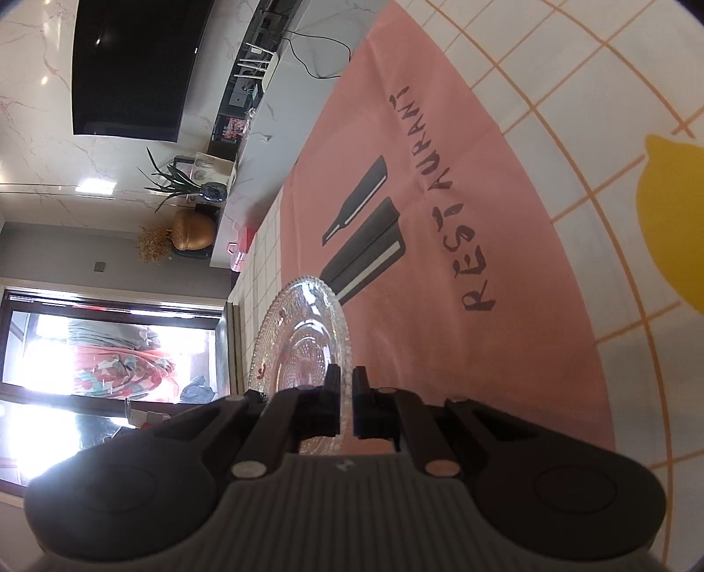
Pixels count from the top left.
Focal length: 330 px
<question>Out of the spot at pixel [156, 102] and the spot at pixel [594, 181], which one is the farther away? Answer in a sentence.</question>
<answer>Of the spot at pixel [156, 102] and the spot at pixel [594, 181], the one with the larger depth is the spot at pixel [156, 102].</answer>
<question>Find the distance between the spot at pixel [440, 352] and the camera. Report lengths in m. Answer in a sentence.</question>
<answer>The distance between the lens and the spot at pixel [440, 352] is 0.15 meters.</answer>
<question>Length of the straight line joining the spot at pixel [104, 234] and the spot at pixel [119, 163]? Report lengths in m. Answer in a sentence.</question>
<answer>Taking depth into account, the spot at pixel [104, 234] and the spot at pixel [119, 163] are 0.85 meters apart.</answer>
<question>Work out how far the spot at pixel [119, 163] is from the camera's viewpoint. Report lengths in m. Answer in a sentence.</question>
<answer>The spot at pixel [119, 163] has a depth from the camera of 1.61 meters.</answer>
